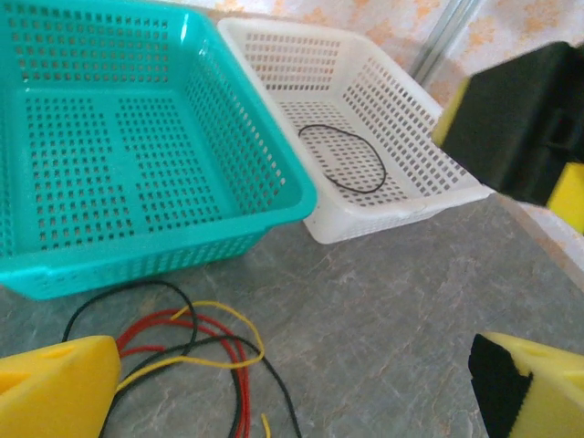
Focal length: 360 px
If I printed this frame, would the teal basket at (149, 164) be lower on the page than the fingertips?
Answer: No.
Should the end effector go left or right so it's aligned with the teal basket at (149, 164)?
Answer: Left.
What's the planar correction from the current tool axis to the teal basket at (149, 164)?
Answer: 6.5 in left, 1.9 in down.
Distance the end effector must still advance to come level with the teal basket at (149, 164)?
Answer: Roughly 12.7 in.
